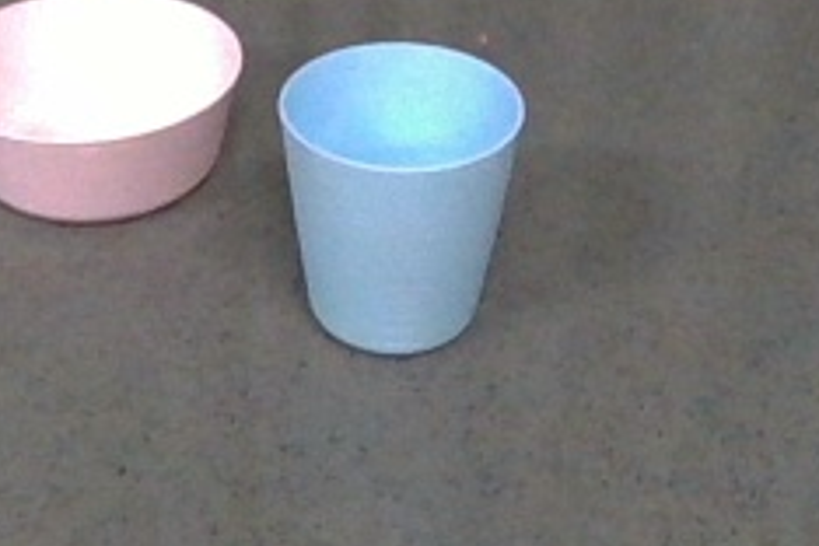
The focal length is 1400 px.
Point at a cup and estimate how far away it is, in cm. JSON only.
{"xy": [404, 134], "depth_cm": 47.0}
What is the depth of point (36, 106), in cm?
57.8
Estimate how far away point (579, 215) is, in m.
0.522
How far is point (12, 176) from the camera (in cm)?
51.6
